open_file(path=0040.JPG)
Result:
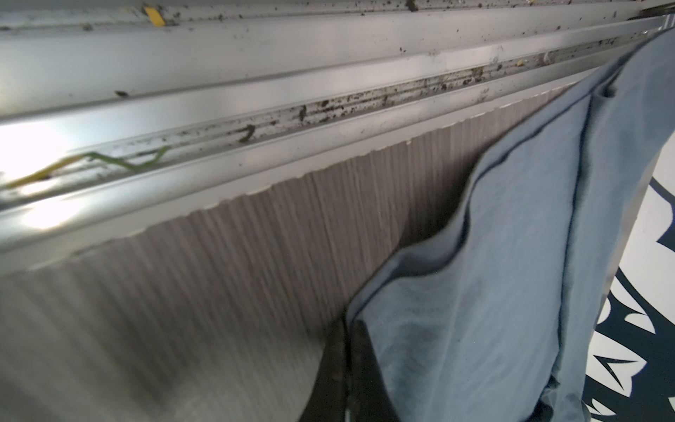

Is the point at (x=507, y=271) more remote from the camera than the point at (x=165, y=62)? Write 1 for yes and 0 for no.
1
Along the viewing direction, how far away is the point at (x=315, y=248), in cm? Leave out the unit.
8.1
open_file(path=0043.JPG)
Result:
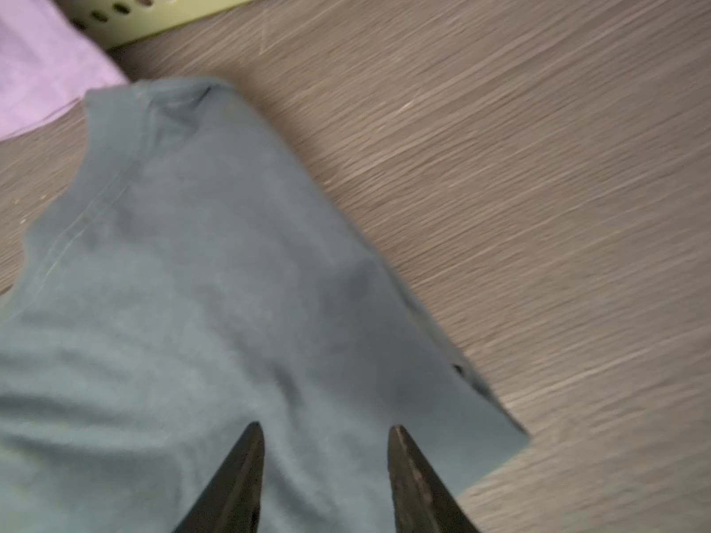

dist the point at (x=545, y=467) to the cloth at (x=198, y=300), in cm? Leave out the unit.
18.9
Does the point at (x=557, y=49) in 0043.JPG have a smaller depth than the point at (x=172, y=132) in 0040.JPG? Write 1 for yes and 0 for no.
0
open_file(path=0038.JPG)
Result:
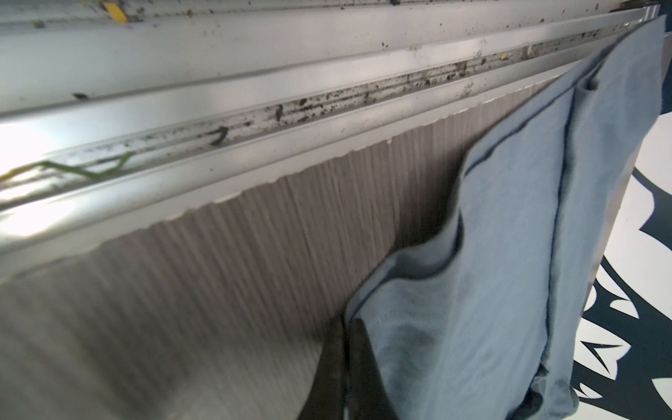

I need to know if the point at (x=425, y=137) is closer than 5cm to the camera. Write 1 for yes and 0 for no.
0
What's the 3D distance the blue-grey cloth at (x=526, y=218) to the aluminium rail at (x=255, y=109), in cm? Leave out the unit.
16.7
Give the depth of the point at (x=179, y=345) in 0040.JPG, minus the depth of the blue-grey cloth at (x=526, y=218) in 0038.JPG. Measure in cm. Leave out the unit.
-8.3
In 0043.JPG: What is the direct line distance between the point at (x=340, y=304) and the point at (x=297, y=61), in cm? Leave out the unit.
13.1
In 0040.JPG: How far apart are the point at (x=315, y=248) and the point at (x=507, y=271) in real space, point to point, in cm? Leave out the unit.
12.5
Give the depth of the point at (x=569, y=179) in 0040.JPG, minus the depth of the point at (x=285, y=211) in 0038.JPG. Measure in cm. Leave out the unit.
8.1
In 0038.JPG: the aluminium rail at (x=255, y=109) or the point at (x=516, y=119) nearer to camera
aluminium rail at (x=255, y=109)
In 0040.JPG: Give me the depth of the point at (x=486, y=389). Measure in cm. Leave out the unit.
17.9
